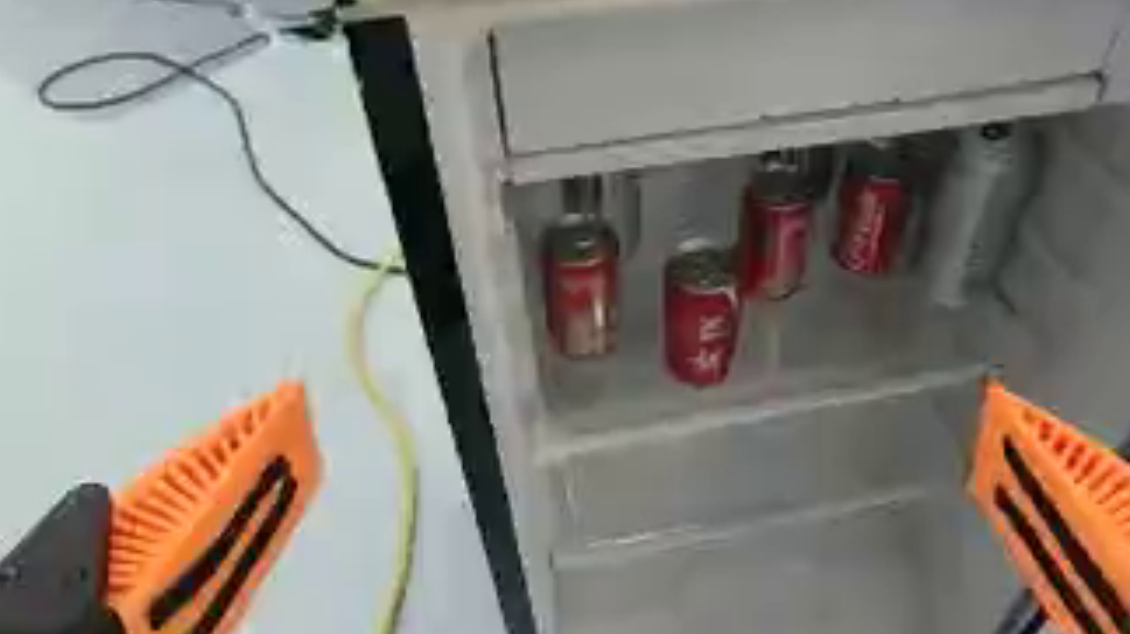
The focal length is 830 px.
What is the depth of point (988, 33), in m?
0.425
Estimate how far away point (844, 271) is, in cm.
72.5
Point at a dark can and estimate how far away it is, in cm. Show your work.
Location: (578, 246)
Endpoints: (580, 215), (580, 359)
Span in pixels = 359 - 215 = 144 px
Physical span: about 11.0 cm
Distance = focal length * physical span / span in pixels = 830 * 11.0 / 144 = 63.4 cm
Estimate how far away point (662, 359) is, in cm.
64.0
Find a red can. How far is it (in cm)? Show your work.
Location: (701, 317)
Endpoints: (701, 239), (701, 383)
Span in pixels = 383 - 239 = 144 px
Physical span: about 10.7 cm
Distance = focal length * physical span / span in pixels = 830 * 10.7 / 144 = 61.7 cm
